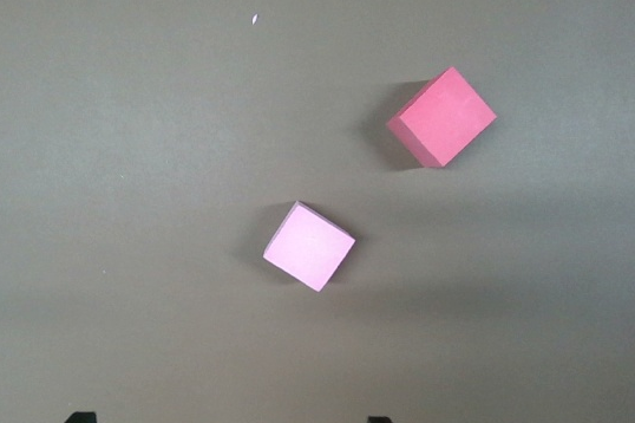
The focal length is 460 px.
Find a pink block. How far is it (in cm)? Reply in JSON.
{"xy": [308, 247], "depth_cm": 42.8}
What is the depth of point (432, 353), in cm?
50.0
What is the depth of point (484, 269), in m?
0.48
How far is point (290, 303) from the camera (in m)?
0.50
